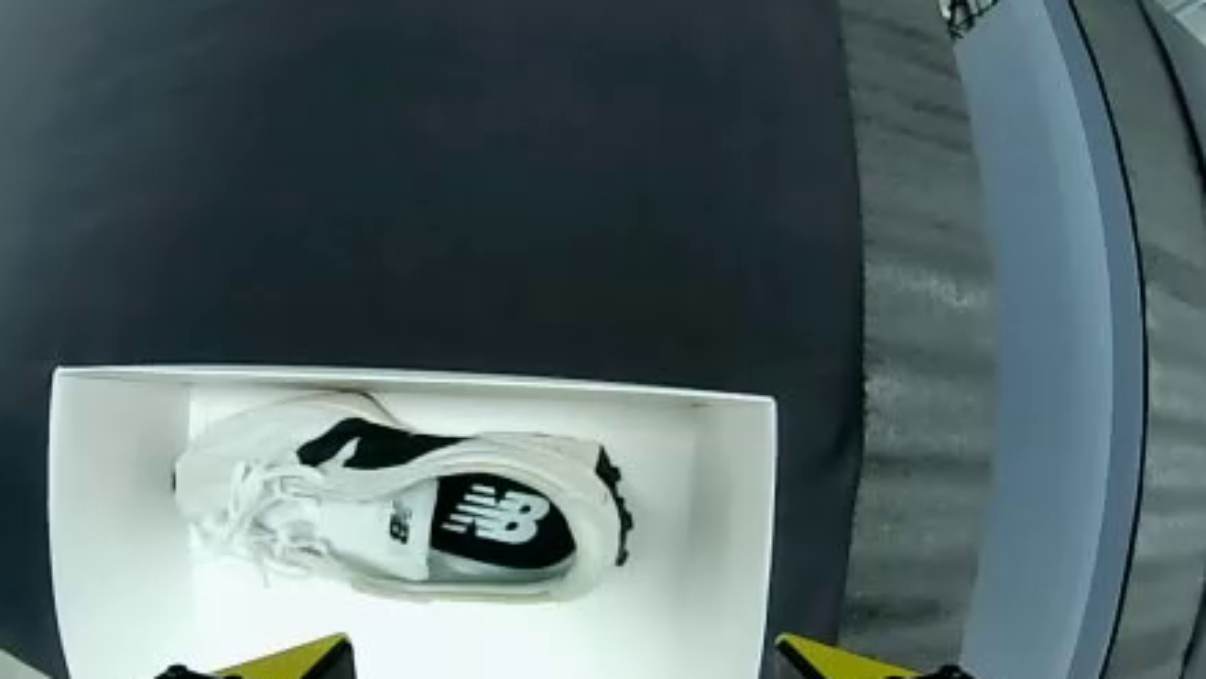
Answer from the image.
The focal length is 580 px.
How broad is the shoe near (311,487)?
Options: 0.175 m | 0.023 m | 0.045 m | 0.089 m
0.089 m
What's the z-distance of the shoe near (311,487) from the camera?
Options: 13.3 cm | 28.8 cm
28.8 cm
